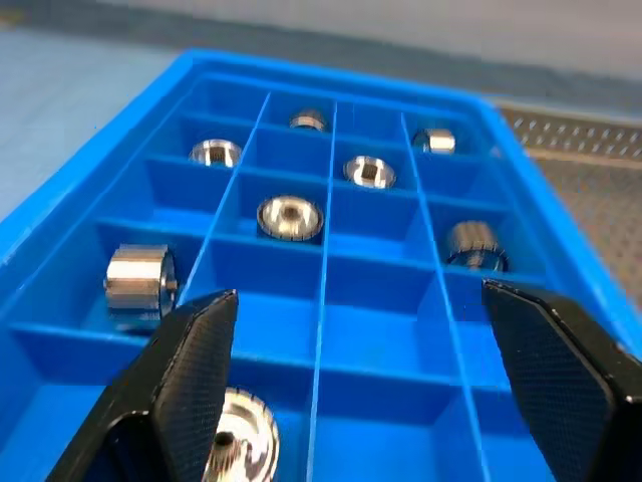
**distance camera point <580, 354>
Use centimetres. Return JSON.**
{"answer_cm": 6.7}

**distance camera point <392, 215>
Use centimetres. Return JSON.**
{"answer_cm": 23.2}

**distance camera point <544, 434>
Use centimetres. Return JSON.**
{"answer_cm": 7.7}

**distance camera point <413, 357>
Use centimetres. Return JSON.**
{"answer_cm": 18.5}

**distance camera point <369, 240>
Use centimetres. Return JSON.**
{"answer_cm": 24.0}

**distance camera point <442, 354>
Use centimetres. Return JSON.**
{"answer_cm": 16.3}

